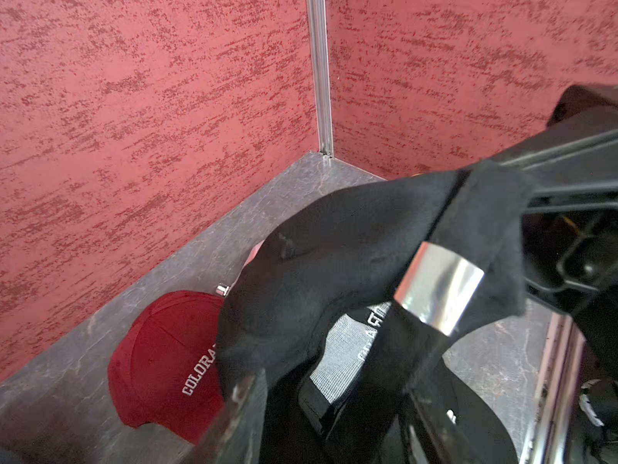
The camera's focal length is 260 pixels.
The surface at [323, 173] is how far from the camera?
about 76.8 cm

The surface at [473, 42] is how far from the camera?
about 45.8 cm

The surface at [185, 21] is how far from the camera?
about 46.3 cm

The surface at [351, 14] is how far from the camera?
about 59.1 cm

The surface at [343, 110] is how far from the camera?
about 76.6 cm

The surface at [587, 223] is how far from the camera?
about 8.5 cm

